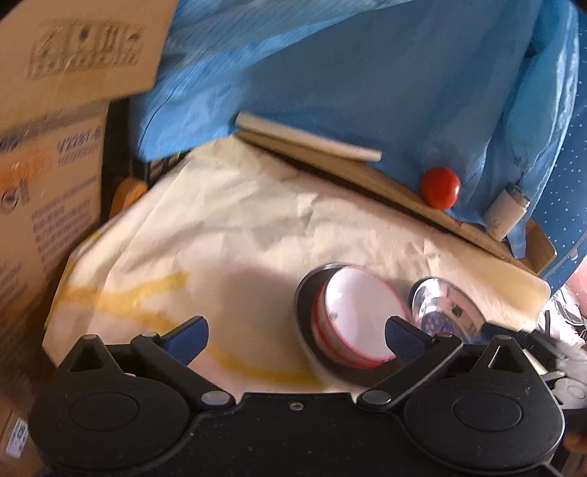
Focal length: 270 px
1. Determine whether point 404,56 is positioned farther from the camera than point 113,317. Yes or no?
yes
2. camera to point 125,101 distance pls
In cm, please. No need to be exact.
20
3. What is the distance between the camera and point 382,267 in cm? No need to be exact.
37
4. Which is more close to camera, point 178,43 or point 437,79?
point 178,43
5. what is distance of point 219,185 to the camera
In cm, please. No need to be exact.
36
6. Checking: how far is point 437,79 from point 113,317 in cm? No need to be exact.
51
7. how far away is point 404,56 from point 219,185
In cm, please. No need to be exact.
34
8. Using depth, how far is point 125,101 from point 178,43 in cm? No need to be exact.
9
